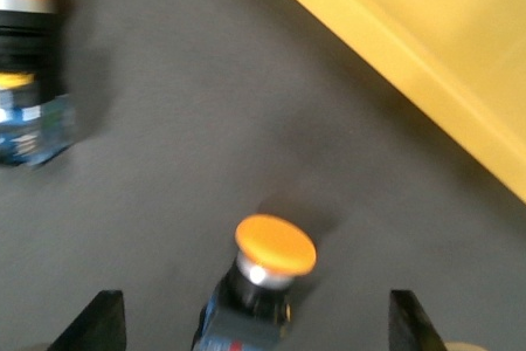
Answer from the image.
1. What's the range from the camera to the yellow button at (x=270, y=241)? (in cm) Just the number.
21
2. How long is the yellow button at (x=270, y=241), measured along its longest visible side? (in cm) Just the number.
4
